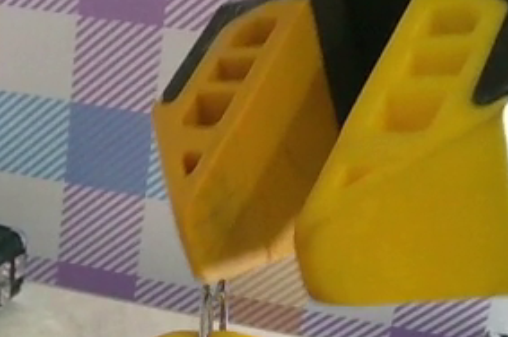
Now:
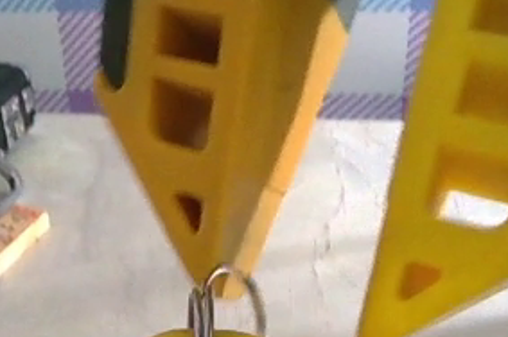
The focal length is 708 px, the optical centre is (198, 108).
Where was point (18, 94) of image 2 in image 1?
[11, 260]
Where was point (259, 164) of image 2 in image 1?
moved
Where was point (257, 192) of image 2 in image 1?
moved
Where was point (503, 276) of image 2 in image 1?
moved
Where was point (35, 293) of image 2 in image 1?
out of view
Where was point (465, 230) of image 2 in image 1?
moved
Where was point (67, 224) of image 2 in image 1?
out of view
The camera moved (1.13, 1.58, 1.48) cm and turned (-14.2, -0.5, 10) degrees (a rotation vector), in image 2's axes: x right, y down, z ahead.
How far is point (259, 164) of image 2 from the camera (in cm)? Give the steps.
In image 1: it moved, so can't triangulate
Depth by eye: about 11.5 cm
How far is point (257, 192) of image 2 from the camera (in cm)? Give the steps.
In image 1: it moved, so can't triangulate
Depth by eye: about 11.6 cm
